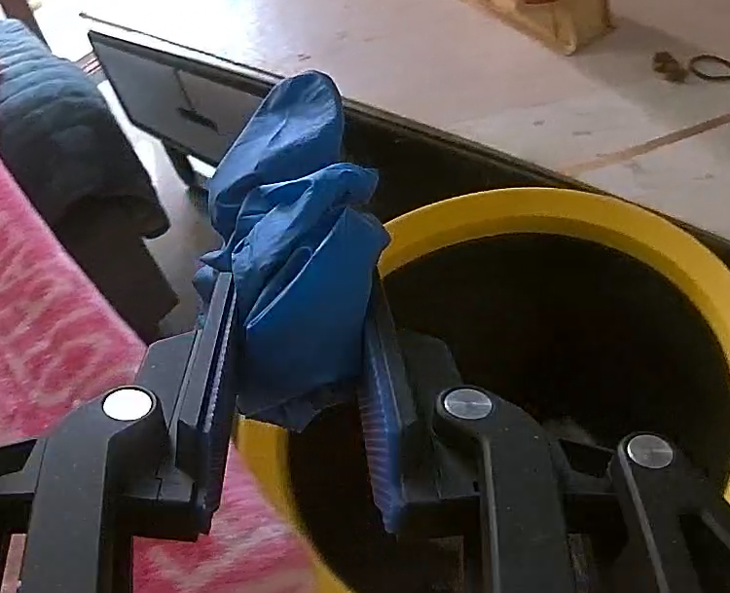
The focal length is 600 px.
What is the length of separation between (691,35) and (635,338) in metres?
0.390

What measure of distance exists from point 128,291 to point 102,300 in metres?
0.571

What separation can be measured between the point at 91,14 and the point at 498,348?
908mm

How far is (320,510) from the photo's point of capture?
0.314 m

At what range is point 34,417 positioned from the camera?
10.07 inches

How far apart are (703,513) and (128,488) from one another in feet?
0.240

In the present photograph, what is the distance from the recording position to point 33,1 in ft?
6.976

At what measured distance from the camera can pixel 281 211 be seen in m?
0.117

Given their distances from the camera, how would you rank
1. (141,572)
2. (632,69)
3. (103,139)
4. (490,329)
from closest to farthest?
(141,572) < (490,329) < (632,69) < (103,139)

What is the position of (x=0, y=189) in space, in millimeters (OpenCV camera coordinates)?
(-265, -67, 377)

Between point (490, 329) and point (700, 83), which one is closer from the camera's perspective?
point (490, 329)

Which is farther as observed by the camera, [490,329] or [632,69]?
[632,69]

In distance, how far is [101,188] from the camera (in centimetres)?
71.7

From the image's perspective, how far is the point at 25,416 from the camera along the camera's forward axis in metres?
0.257

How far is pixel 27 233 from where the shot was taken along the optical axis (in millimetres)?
340

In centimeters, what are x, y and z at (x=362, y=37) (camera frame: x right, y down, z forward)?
(0.1, -29.8, 65.1)

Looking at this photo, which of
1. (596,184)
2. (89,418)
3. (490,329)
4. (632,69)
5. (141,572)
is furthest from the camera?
(632,69)

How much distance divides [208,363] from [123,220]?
0.775 m

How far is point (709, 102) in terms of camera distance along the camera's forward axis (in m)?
0.476

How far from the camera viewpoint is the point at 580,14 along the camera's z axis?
53.7 cm

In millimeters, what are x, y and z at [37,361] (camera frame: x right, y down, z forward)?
(-164, 41, 276)

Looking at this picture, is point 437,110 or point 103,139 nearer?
point 437,110

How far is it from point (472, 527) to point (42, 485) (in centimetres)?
5.4
